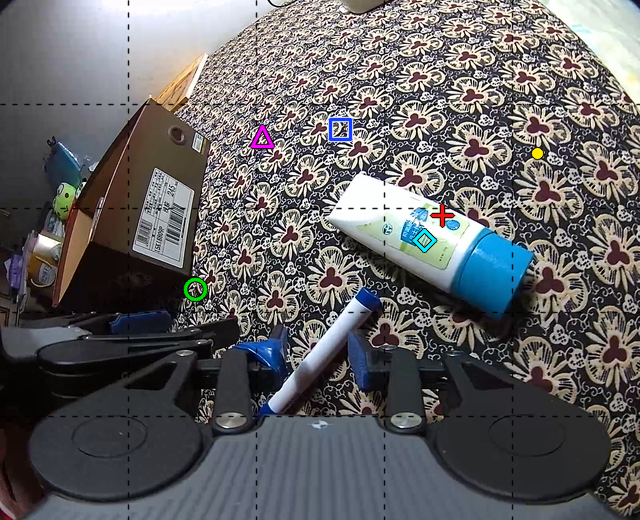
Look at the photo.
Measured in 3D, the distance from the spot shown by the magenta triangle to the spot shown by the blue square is 103mm.
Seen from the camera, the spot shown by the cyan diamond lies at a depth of 144mm.
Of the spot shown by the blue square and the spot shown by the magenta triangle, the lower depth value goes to the spot shown by the blue square.
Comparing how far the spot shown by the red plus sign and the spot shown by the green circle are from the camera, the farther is the spot shown by the green circle.
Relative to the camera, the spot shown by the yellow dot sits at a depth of 136mm.
